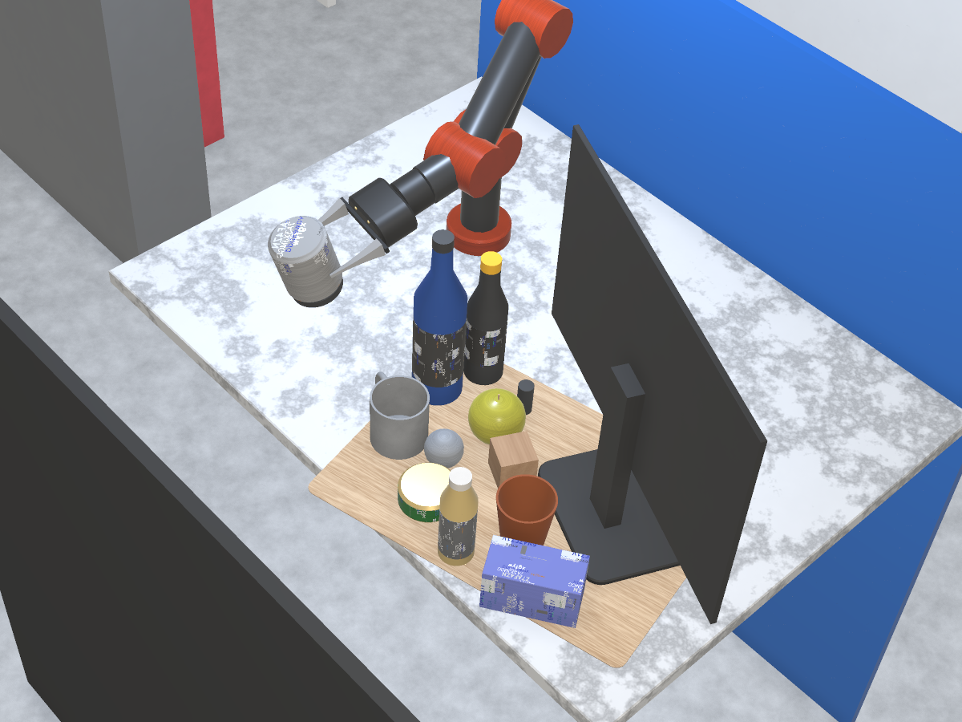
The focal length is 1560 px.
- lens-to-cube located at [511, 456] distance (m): 2.18
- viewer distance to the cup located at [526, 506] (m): 2.13
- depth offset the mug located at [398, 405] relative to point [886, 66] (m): -0.97
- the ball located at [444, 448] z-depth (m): 2.19
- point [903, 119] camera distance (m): 2.17
